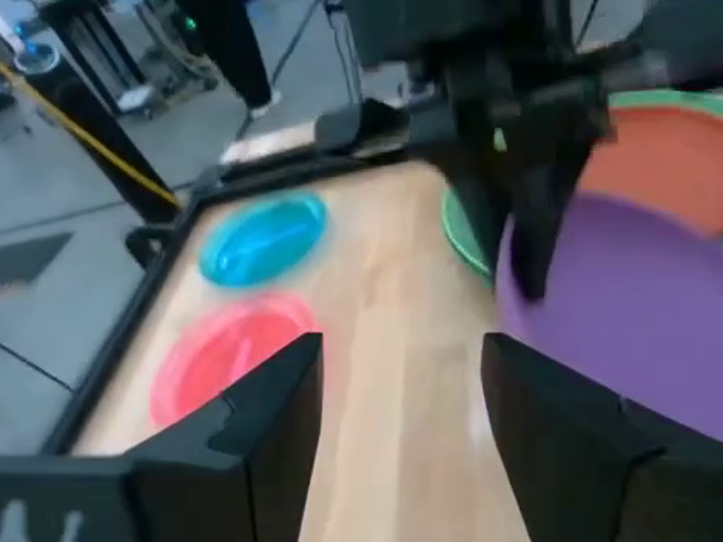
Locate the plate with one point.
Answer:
(668, 347)

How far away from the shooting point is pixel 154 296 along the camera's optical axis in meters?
0.557

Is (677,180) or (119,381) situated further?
(119,381)

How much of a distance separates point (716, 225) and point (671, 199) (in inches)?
1.72

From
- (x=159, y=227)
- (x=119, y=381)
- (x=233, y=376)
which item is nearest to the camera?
(x=233, y=376)

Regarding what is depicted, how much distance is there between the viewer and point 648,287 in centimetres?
22.7

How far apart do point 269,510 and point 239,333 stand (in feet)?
1.359

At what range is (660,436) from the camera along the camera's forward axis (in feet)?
0.204

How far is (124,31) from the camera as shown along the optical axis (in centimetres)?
428.1

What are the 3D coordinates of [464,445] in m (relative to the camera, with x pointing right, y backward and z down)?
(0.065, -0.312, 0.110)

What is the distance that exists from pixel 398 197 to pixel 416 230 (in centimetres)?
6.4

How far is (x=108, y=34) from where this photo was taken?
404.3 centimetres

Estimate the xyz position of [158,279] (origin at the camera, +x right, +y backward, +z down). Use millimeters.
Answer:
(-233, -571, 10)

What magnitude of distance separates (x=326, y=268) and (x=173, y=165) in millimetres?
3045

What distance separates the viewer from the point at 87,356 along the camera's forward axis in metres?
2.042

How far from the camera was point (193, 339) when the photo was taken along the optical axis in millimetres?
480

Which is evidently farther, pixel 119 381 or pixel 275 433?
pixel 119 381

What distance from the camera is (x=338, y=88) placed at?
3135mm
